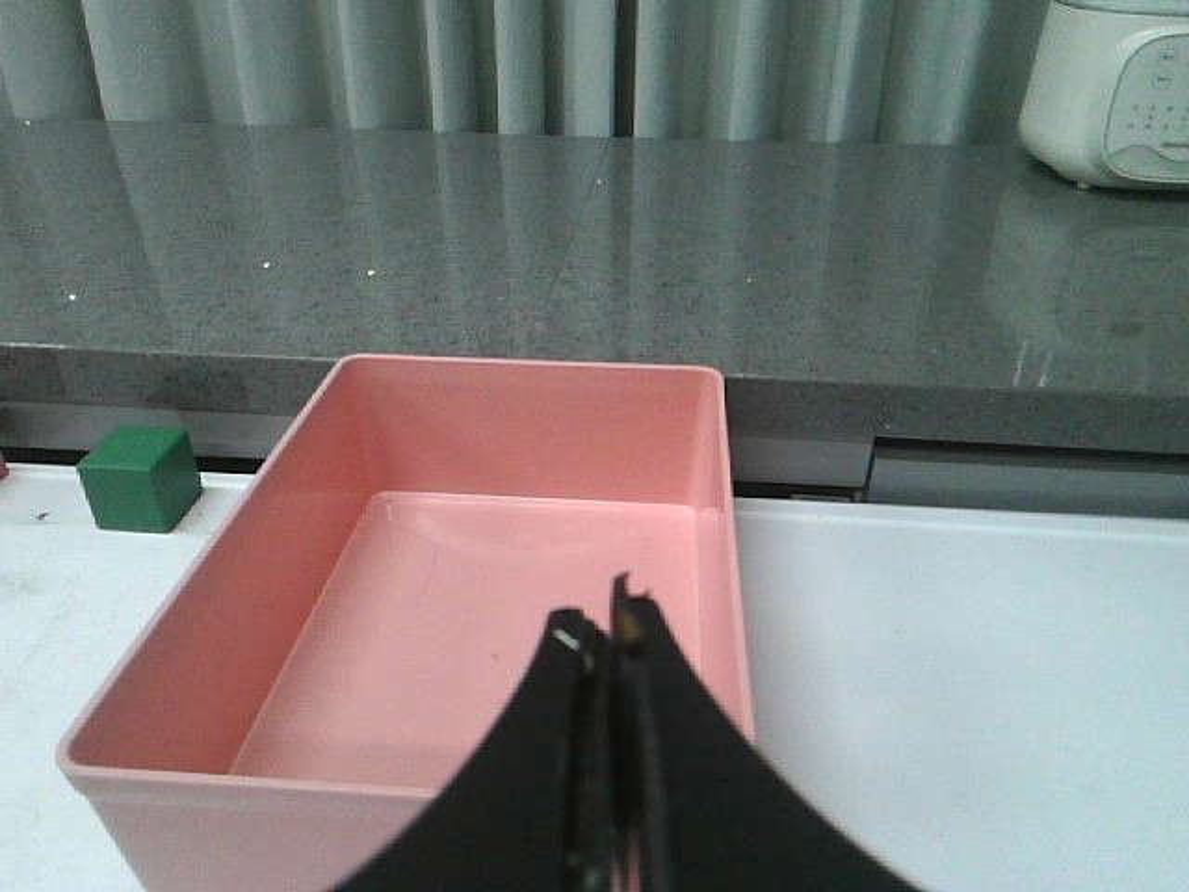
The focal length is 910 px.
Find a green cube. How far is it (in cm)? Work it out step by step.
Location: (140, 476)
Opposite edges: (139, 426), (139, 532)
Apparent size = 532 - 426 = 106 px
Actual size ≈ 6.9 cm
Distance from the camera = focal length × actual size / apparent size = 910 × 6.9 / 106 = 59.2 cm
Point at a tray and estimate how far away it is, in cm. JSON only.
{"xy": [485, 616], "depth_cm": 51.5}
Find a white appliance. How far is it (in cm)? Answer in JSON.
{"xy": [1113, 84], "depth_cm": 84.4}
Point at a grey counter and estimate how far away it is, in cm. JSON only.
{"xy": [560, 223], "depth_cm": 84.2}
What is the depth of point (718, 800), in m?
0.072
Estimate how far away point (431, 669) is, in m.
0.479
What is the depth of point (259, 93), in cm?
115.3
